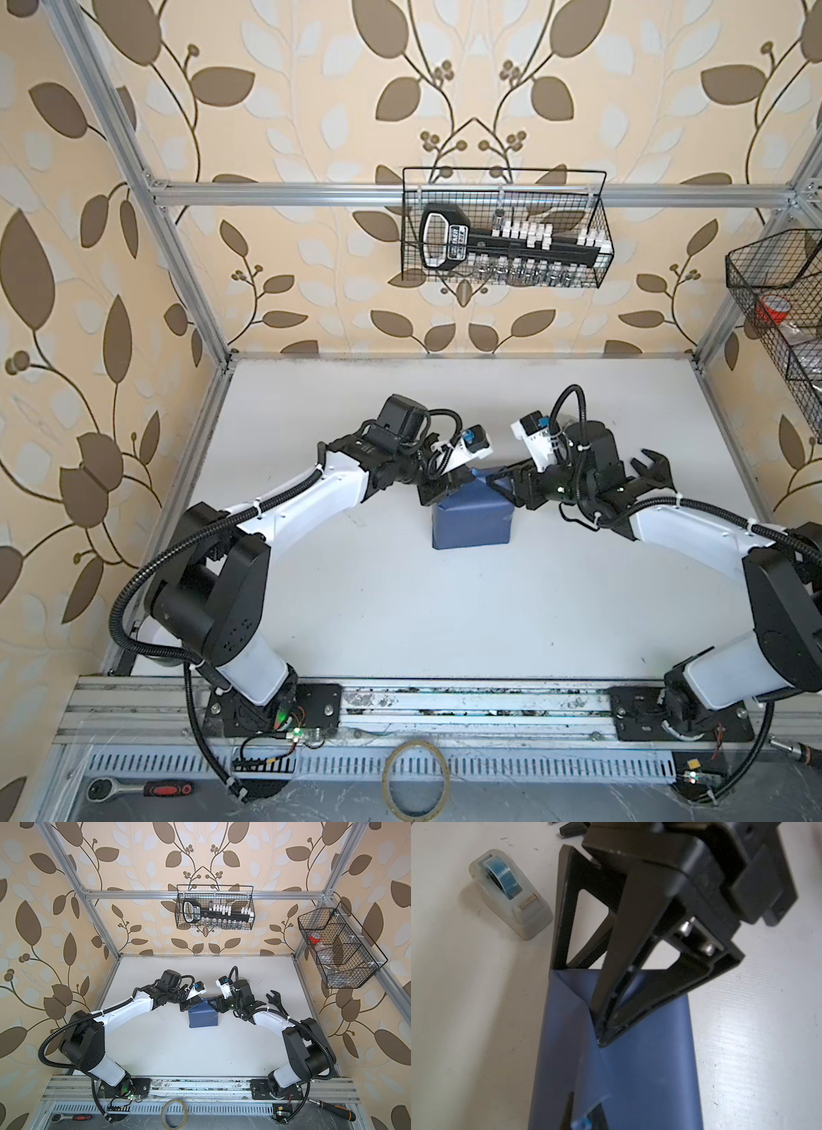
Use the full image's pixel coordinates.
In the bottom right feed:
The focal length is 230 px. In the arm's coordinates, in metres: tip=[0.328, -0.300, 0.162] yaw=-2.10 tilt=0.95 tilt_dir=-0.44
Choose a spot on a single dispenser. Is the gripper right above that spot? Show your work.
Single dispenser: at (511, 895)
Spot straight below the gripper: (600, 1106)
Offset right in the picture ≈ -0.103 m
Offset up in the picture ≈ 0.224 m
Picture right, in the arm's axes = (cos(yaw), sin(yaw)) = (cos(-2.10), sin(-2.10)) = (-0.505, -0.863)
Picture up, in the arm's axes = (-sin(yaw), cos(yaw)) = (0.863, -0.505)
Move = offset right × picture right + offset up × picture up = -0.103 × (-0.505, -0.863) + 0.224 × (0.863, -0.505) = (0.245, -0.024) m
Goal = tip + move = (0.328, -0.300) + (0.245, -0.024) = (0.573, -0.324) m
Length of the move = √(0.245² + (-0.024)²) = 0.246 m
Lined up (within 0.02 m)? 0.246 ≥ 0.02, so no
